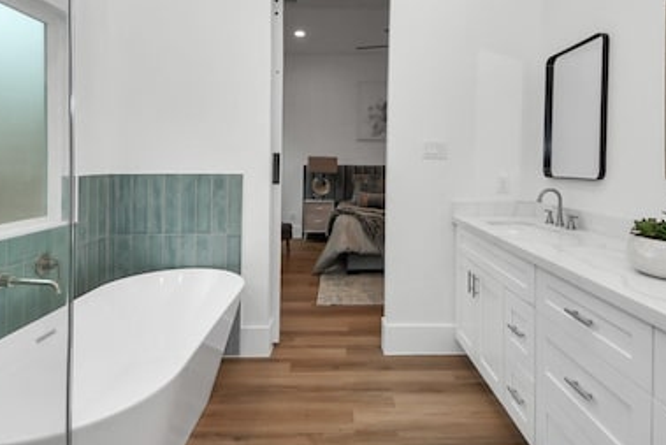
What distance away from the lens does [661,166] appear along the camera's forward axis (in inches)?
62.8

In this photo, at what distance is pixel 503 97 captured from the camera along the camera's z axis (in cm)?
247

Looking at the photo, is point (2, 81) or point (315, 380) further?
point (315, 380)

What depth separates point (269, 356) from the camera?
8.69 feet

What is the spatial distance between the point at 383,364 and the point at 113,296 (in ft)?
5.03

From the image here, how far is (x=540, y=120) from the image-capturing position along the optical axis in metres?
2.43

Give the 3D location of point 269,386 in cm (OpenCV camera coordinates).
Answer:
(-32, 82, 235)

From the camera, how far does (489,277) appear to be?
6.81 ft

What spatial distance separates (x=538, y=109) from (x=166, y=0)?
2.35 m

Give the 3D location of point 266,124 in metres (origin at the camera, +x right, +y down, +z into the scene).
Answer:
(-0.40, -0.62, 2.48)

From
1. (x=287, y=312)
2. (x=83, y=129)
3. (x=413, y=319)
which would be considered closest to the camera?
(x=83, y=129)

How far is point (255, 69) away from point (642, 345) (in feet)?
7.25

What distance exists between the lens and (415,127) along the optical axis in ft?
8.18

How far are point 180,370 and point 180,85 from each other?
1.70m

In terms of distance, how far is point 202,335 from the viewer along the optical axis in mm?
1759

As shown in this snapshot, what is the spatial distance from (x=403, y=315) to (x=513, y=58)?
1710mm

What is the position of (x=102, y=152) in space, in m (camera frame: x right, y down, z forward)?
(-1.33, -0.43, 2.41)

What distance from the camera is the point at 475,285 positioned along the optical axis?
7.51ft

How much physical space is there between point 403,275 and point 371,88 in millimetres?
4342

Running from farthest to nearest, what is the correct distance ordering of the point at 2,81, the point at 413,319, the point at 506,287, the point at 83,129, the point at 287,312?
the point at 287,312 > the point at 413,319 > the point at 83,129 > the point at 506,287 > the point at 2,81

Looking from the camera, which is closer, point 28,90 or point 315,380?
point 28,90

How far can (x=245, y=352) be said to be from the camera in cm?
266

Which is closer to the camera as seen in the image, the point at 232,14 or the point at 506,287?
the point at 506,287
